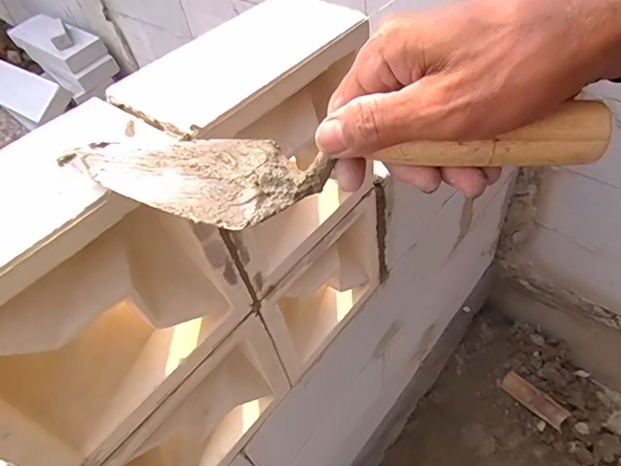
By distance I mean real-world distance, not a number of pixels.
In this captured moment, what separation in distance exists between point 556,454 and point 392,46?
1.400 metres

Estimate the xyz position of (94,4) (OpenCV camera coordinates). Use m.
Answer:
(-0.811, -0.859, 1.758)

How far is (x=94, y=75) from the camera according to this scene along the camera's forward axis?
1.895 m

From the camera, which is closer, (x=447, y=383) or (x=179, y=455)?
(x=179, y=455)

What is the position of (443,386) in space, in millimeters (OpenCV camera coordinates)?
(378, 433, 1258)

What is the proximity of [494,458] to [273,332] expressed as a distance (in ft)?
3.406

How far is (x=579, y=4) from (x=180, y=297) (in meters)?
0.324

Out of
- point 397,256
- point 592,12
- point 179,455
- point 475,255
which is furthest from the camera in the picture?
point 475,255

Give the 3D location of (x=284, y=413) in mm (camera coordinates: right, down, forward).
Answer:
(-52, 365, 920)

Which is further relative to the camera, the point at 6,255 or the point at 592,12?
the point at 6,255

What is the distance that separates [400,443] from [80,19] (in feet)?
6.462

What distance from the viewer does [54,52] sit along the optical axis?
1808 mm

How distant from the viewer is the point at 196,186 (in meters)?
0.261

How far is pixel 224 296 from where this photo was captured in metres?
0.405

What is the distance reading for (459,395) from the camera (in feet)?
4.156

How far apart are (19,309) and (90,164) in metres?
0.097

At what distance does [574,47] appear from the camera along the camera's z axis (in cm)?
17.6

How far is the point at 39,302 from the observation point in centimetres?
28.7

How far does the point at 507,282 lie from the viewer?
132.9 cm

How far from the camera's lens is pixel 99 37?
73.26 inches

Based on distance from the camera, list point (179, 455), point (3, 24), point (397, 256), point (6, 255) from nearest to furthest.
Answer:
1. point (6, 255)
2. point (179, 455)
3. point (397, 256)
4. point (3, 24)

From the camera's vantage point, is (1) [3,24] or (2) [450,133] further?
(1) [3,24]

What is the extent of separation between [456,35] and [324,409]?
912 millimetres
